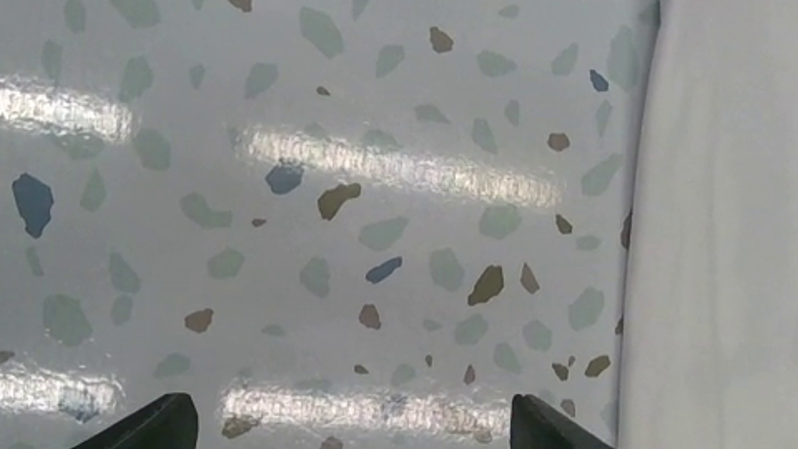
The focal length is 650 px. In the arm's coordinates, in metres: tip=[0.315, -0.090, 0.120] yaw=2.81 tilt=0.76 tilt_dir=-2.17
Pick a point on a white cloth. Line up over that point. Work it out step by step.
White cloth: at (765, 384)
Going straight down, the gripper lands at: (291, 329)
Error right in the image ~ 0.238 m
Error up in the image ~ -0.037 m
Image right, in the arm's axes = (cos(yaw), sin(yaw)) = (cos(2.81), sin(2.81)) = (-0.946, 0.326)
Image up, in the arm's axes = (-sin(yaw), cos(yaw)) = (-0.326, -0.946)
Move = error right * image right + error up * image up = 0.238 * (-0.946, 0.326) + (-0.037) * (-0.326, -0.946) = (-0.213, 0.113) m
Target = tip + move = (0.315, -0.090) + (-0.213, 0.113) = (0.102, 0.023) m
Distance to move = sqrt((-0.213)**2 + 0.113**2) = 0.241 m
Lined up already (within 0.02 m)? 0.241 >= 0.02, so no
